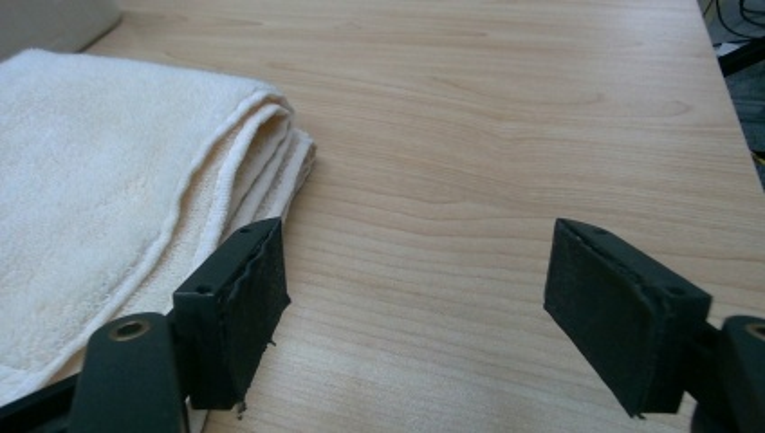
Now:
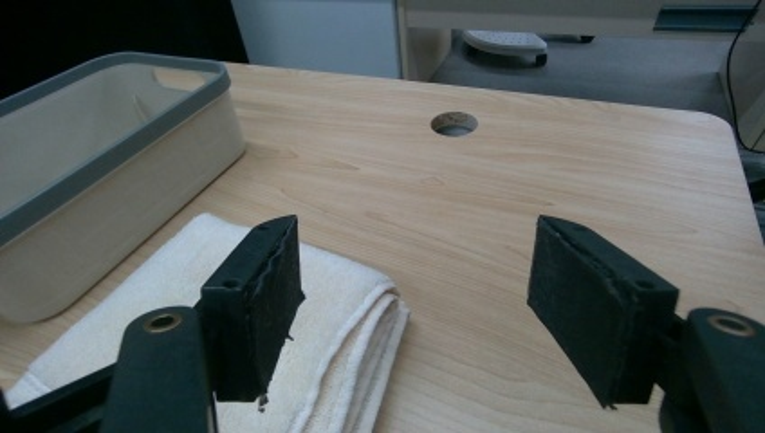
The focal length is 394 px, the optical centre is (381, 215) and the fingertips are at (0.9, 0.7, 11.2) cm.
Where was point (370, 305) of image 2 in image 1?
[244, 114]
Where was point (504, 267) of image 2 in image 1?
[431, 97]
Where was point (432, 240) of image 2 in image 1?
[345, 81]
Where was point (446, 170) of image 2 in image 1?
[364, 14]
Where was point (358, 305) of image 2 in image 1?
[229, 112]
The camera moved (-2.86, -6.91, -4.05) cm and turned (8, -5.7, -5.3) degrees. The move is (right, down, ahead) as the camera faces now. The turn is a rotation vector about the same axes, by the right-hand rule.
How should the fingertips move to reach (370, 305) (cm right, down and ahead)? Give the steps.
Match in image 1: (244, 114)
Lens distortion: small
With the camera's turn undone = (244, 114) rotated by (-8, 5.7, 5.3) degrees = (296, 163)
Disparity in y = 163 - 305 = -142 px
Pixels from centre = 163 - 215 = -52 px
Depth = (focal length · move down - pixels from centre · move ahead) / disparity = (394 · (-6.91) - (-52) · (-4.05)) / (-142) = (-2722.54 - 210.6) / (-142) = -2933.14 / (-142) = 20.7 cm
Right of the camera = (x - centre x) · depth / focal length = (370 - 381) · 20.7 / 394 = -0.6 cm
Down from the camera = (y - centre y) · depth / focal length = (305 - 215) · 20.7 / 394 = 4.7 cm
From the fingertips = (right, down, depth) - fingertips = (-0.6, 4.7, 20.7) - (0.9, 0.7, 11.2) = (-1.5, 4.0, 9.5) cm
Between the fingers? no
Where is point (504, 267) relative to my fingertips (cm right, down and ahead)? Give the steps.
Match in image 1: (431, 97)
Lens distortion: small
With the camera's turn undone = (431, 97) rotated by (-8, 5.7, 5.3) degrees = (477, 160)
Disparity in y = 160 - 267 = -107 px
Pixels from centre = 160 - 215 = -55 px
Depth = (focal length · move down - pixels from centre · move ahead) / disparity = (394 · (-6.91) - (-55) · (-4.05)) / (-107) = (-2722.54 - 222.75) / (-107) = -2945.29 / (-107) = 27.5 cm
Right of the camera = (x - centre x) · depth / focal length = (504 - 381) · 27.5 / 394 = 8.6 cm
Down from the camera = (y - centre y) · depth / focal length = (267 - 215) · 27.5 / 394 = 3.6 cm
From the fingertips = (right, down, depth) - fingertips = (8.6, 3.6, 27.5) - (0.9, 0.7, 11.2) = (7.7, 2.9, 16.3) cm
Between the fingers? no
